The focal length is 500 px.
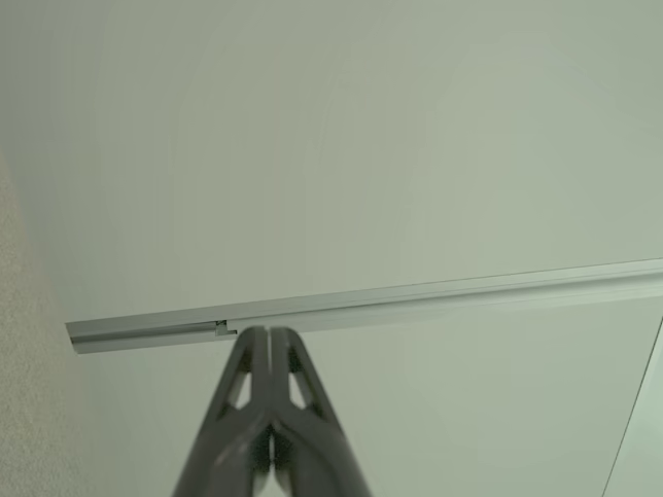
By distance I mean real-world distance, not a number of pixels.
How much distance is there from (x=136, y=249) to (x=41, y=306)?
1.111 ft

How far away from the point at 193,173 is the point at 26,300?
0.365 m

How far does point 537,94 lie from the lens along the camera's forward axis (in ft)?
2.333

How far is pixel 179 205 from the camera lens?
0.693 metres

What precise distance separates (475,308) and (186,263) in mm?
465

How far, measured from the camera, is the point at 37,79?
0.594 meters

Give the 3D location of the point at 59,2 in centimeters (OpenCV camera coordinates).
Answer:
(-30.9, -28.1, 57.0)

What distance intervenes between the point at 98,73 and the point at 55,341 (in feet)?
1.208

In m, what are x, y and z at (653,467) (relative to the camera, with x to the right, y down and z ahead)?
(0.712, 0.485, 1.119)

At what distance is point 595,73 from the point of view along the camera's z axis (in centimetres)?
71.2

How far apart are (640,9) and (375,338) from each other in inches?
22.19

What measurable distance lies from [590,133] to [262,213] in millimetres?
467

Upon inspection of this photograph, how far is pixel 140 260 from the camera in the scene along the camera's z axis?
71.3 centimetres

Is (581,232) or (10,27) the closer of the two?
(10,27)

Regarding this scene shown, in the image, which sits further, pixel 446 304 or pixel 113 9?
pixel 446 304

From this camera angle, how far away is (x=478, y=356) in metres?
0.893

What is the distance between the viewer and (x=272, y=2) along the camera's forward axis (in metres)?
0.622

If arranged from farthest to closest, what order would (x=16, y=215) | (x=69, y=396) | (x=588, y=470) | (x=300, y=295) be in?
(x=588, y=470) → (x=300, y=295) → (x=69, y=396) → (x=16, y=215)

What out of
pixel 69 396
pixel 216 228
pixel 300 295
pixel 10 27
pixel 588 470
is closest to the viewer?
pixel 69 396

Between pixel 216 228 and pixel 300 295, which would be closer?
pixel 216 228

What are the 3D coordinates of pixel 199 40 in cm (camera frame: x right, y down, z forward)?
(-15.9, -25.0, 62.1)

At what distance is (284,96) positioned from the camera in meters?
0.666

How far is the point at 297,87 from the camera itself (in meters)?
0.665
